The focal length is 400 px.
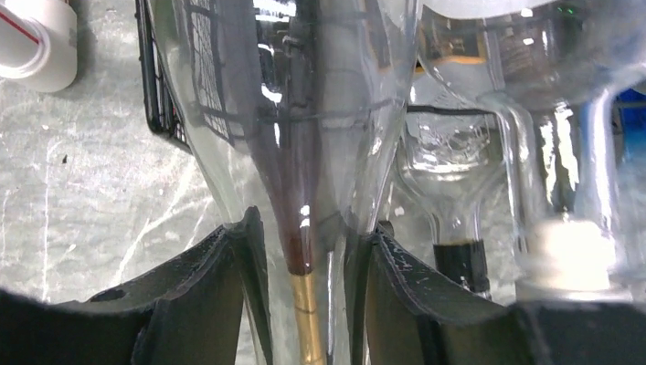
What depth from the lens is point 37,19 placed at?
20.1 centimetres

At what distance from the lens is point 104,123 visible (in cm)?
24.7

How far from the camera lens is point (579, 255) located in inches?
4.85

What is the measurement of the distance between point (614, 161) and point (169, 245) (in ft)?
0.78

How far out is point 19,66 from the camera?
0.631 feet

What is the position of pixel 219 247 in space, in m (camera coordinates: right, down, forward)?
(-0.028, 0.018, 0.106)

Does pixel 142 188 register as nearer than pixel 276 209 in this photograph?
No

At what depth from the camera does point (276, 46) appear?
9.5cm

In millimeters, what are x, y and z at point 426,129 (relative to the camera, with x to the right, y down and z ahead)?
(55, -28, 209)

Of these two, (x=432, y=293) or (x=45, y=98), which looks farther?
(x=45, y=98)

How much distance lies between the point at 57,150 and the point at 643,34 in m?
0.29

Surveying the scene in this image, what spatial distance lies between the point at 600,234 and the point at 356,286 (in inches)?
3.12

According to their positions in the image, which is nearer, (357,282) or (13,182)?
(357,282)

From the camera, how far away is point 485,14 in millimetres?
124

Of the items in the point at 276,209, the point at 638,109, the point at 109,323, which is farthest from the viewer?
the point at 638,109

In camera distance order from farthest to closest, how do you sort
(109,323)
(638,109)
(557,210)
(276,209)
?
1. (638,109)
2. (557,210)
3. (276,209)
4. (109,323)

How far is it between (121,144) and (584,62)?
24.6cm

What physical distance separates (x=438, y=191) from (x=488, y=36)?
106 mm

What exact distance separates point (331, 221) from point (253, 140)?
0.03m

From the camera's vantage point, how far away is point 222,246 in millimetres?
108

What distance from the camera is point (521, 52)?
12.4cm

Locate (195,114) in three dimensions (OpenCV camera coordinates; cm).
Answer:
(-3.5, -1.9, 10.8)

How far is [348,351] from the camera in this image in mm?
119
